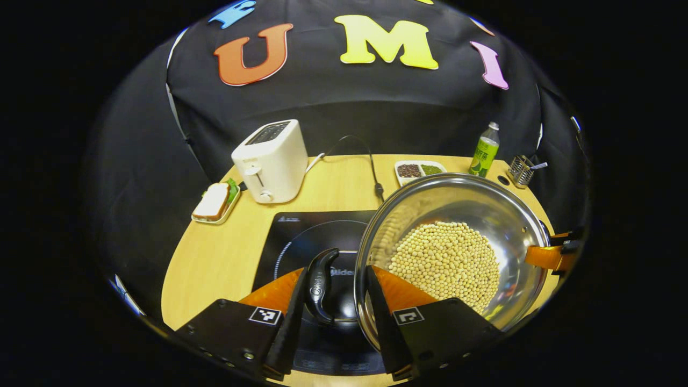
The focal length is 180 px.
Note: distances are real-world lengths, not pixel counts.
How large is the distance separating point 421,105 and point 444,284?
22.36 inches

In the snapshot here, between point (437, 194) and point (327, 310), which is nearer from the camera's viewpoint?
point (327, 310)

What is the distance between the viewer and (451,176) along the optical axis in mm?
187

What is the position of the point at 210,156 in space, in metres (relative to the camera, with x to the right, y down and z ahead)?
(-0.570, -0.198, 0.567)

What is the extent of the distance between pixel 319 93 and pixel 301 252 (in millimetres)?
501

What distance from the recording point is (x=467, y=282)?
140 mm

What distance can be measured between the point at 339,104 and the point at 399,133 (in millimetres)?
229

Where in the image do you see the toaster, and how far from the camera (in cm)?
[271, 161], 30.8 cm

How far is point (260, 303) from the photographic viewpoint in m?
0.076

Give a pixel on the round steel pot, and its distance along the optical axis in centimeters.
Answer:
[484, 209], 18.4 centimeters

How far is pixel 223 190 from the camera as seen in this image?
377mm

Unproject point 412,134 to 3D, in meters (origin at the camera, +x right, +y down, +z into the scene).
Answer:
(0.246, -0.249, 0.534)

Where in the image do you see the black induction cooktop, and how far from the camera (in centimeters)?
(301, 236), 27.0 centimeters

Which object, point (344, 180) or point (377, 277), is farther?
point (344, 180)

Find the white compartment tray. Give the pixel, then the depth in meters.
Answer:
[416,171], 0.428 meters

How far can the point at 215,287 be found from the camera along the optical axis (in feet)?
0.721

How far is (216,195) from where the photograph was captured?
36.1 centimetres

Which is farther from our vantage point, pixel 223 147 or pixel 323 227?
pixel 223 147

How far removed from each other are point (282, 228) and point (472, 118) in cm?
73.9

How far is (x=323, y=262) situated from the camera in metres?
0.133

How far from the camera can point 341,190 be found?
0.414m
